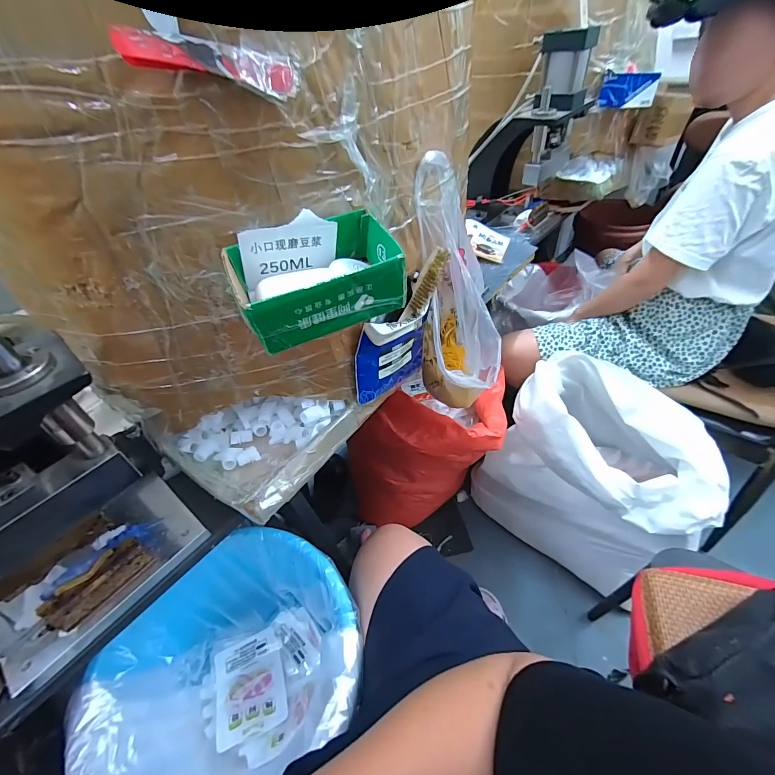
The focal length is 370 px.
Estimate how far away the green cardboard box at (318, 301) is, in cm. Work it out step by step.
Endpoints: (238, 305), (401, 248)
Real size: about 16.6 cm
Size in the image = sqrt((401 - 238)^2 + (305 - 248)^2) = 173 px
Distance = focal length * real size / size in the image = 370 * 16.6 / 173 = 35.5 cm
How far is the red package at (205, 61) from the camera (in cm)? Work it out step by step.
Endpoints: (110, 38), (297, 83)
Real size: about 13.7 cm
Size in the image = sqrt((297 - 110)^2 + (83 - 38)^2) = 192 px
Distance = focal length * real size / size in the image = 370 * 13.7 / 192 = 26.4 cm
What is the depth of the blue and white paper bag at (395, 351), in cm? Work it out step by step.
Endpoints: (428, 310), (358, 403)
Real size: about 17.3 cm
Size in the image = sqrt((428 - 358)^2 + (403 - 310)^2) = 116 px
Distance = focal length * real size / size in the image = 370 * 17.3 / 116 = 55.2 cm
